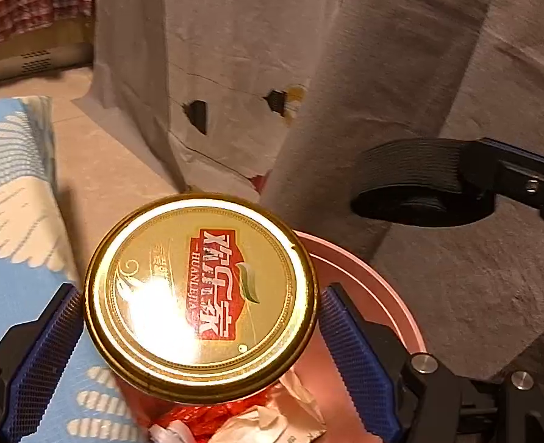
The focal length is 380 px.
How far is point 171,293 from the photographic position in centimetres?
11.3

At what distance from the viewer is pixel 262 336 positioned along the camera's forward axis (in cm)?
11.0

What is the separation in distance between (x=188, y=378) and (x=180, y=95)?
1.783 feet

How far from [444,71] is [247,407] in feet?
1.248

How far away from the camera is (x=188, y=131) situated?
0.592m

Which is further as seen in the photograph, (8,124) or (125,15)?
(125,15)

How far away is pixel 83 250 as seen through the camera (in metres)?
0.600

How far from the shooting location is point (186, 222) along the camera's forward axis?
12.9 cm

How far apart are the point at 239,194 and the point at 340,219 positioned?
239mm

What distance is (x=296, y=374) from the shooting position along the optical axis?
1.333ft

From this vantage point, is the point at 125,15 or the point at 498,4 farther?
the point at 125,15

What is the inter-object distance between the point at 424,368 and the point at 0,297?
0.230 meters

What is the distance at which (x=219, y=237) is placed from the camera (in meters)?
0.127

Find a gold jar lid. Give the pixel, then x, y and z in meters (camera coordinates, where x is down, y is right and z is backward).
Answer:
(201, 292), at (0.023, -0.022, -0.115)

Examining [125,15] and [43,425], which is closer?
[43,425]

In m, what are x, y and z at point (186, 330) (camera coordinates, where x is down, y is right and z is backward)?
(0.033, -0.025, -0.107)

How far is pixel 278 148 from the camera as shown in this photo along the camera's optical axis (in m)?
0.491

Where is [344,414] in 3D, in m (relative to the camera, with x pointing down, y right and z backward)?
(0.205, 0.085, -0.361)

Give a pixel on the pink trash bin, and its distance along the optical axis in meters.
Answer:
(380, 280), 0.321 meters
